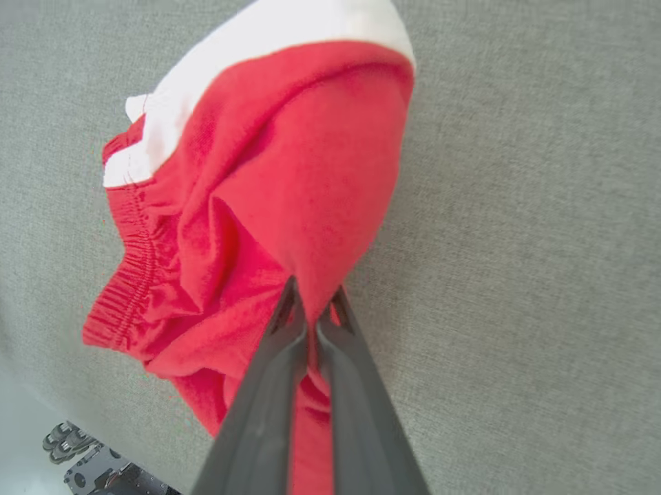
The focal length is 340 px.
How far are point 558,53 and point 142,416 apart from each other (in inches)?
11.75

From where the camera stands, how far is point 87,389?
0.748 feet

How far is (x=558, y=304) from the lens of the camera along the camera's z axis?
13.8 centimetres

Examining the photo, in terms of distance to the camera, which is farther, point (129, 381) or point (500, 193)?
point (129, 381)

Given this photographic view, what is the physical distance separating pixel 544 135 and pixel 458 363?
103 mm

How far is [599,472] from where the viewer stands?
13.8cm

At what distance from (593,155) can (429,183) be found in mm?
64

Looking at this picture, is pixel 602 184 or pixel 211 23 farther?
pixel 211 23

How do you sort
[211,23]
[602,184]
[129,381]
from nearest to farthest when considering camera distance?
[602,184], [211,23], [129,381]

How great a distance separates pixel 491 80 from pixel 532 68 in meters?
0.02

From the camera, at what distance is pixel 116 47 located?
194 mm

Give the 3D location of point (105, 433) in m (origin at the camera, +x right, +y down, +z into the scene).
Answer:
(-0.162, 0.134, 0.235)

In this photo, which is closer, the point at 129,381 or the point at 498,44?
the point at 498,44

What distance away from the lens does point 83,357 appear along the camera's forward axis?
22.1 cm

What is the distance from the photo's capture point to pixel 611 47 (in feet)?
0.44

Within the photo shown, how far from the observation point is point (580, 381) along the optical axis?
137mm

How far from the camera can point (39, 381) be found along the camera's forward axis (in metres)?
0.25

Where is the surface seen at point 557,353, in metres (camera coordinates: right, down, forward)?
(0.093, 0.044, 0.139)

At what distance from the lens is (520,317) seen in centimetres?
14.2

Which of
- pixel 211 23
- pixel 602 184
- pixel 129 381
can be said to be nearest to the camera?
pixel 602 184

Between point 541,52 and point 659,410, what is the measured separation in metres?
0.15

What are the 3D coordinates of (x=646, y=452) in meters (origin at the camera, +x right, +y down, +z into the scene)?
(0.128, 0.083, 0.132)

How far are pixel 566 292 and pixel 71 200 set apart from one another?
0.27m
